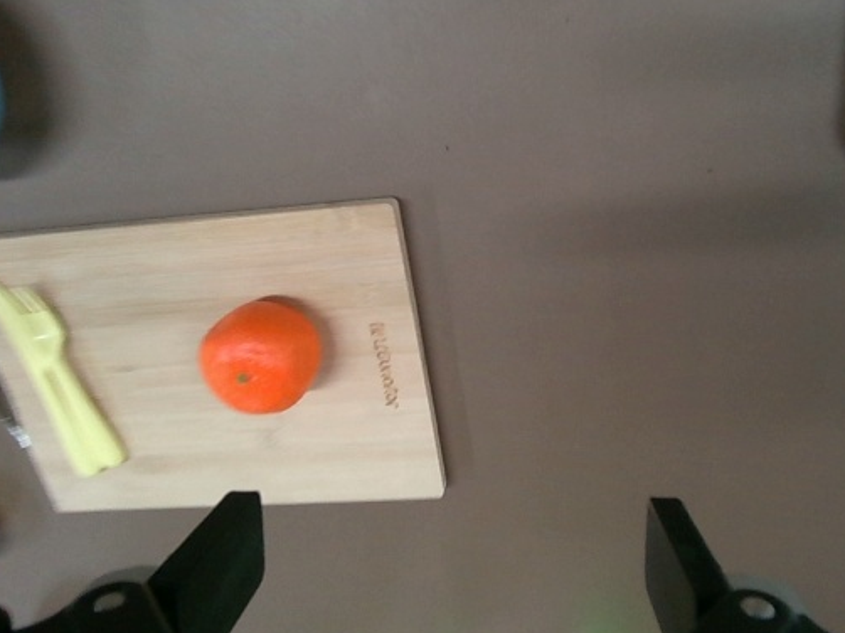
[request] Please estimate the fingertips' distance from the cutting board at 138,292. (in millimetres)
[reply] That's about 383 mm.
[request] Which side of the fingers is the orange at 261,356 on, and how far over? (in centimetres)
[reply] Looks like 13.7 cm left.
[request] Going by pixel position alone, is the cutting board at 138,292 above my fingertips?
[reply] Yes.
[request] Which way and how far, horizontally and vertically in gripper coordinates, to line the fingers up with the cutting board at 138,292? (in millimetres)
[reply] Move 242 mm left and 33 mm up.
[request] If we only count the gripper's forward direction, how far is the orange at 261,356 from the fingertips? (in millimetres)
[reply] Around 244 mm to go.
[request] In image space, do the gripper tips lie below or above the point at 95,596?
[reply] The gripper tips appear above the point at 95,596 in the picture.
